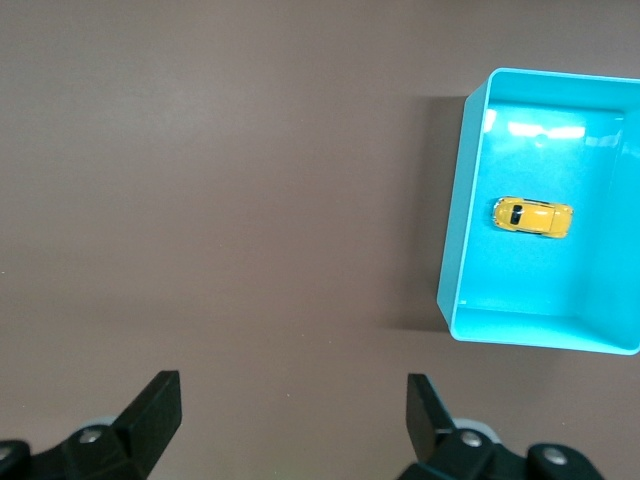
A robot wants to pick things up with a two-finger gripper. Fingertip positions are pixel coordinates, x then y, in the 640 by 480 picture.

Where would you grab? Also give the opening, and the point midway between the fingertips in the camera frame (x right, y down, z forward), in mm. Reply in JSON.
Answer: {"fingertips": [[522, 237], [534, 192]], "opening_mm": 64, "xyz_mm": [289, -37, 541]}

